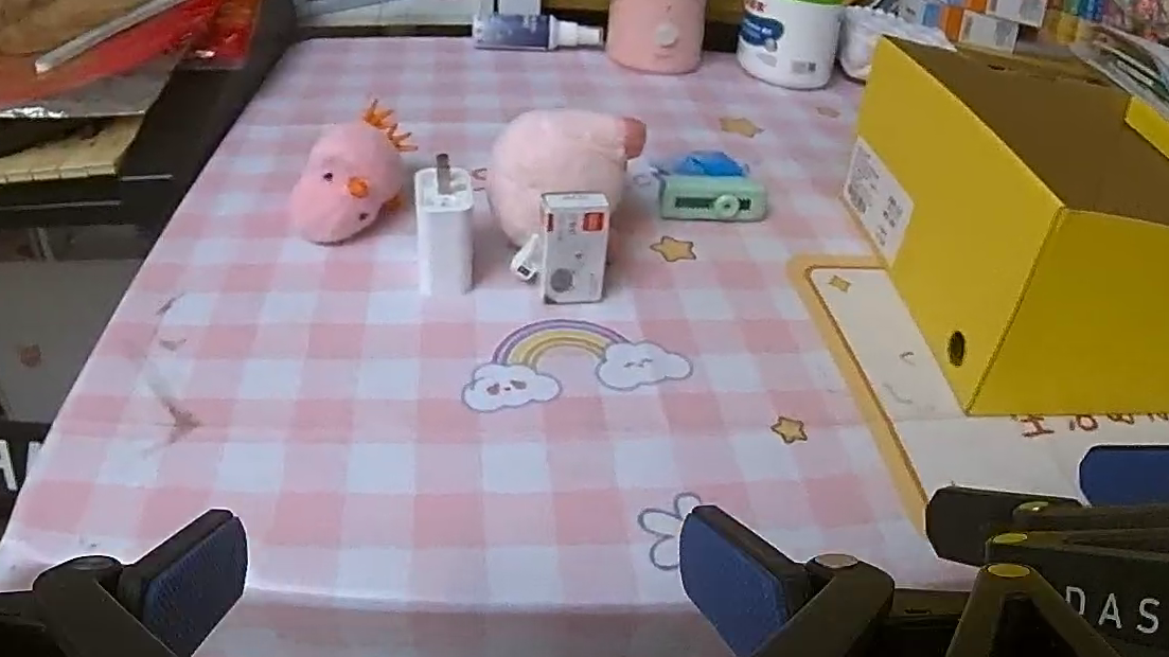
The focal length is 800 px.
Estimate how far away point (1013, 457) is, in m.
0.313
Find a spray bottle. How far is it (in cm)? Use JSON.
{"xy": [533, 30], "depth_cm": 69.1}
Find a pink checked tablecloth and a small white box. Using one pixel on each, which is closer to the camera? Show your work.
Pink checked tablecloth: at (358, 446), depth ≈ 32.4 cm
Small white box: at (576, 247), depth ≈ 38.0 cm
Compare the depths: 32.4 < 38.0
Closer to the camera: pink checked tablecloth
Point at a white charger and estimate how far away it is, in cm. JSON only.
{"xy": [445, 231], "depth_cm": 38.1}
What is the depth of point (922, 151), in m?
0.383
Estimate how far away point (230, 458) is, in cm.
31.7
